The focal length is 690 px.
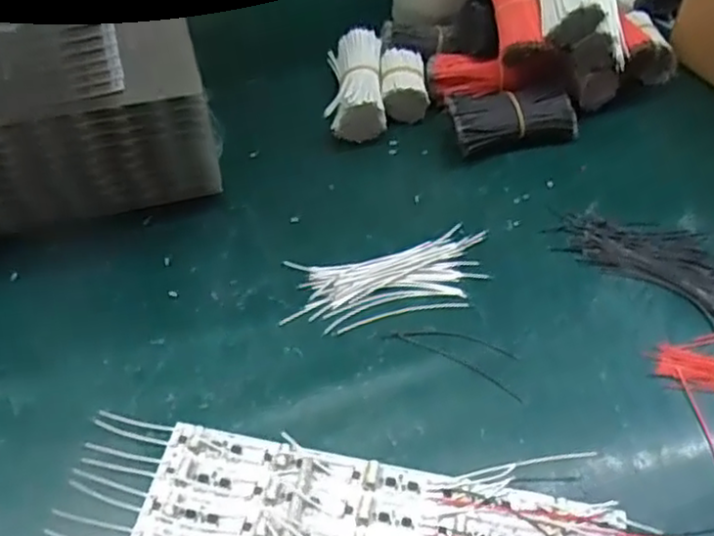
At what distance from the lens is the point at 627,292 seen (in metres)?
0.42

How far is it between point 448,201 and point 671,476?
217mm

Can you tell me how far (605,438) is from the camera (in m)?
0.36

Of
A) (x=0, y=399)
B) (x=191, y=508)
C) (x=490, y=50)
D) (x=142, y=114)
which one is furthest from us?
(x=490, y=50)

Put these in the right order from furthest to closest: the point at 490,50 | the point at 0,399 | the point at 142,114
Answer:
the point at 490,50 → the point at 142,114 → the point at 0,399

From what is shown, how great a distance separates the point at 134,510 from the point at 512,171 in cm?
32.2

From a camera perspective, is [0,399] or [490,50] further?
[490,50]

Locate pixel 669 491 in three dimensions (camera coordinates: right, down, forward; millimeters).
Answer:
(154, 110, 343)

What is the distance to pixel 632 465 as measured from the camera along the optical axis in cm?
35.3

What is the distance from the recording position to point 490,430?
14.44 inches

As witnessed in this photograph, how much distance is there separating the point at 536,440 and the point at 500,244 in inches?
5.33

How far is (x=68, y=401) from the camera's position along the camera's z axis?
14.63 inches

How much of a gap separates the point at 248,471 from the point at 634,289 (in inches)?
9.97

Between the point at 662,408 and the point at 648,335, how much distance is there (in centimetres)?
4.8

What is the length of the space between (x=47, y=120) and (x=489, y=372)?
28.7 cm

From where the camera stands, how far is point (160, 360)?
0.39m

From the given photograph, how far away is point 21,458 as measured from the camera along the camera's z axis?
353 mm

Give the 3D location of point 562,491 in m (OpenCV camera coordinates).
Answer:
(0.103, 0.112, 0.347)

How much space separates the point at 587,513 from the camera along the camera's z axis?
337mm

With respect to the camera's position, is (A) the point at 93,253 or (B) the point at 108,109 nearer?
(B) the point at 108,109

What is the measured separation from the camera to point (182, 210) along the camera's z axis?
458 millimetres

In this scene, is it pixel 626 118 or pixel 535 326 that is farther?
pixel 626 118

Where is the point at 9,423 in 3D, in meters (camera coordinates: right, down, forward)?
(-0.183, 0.082, 0.365)
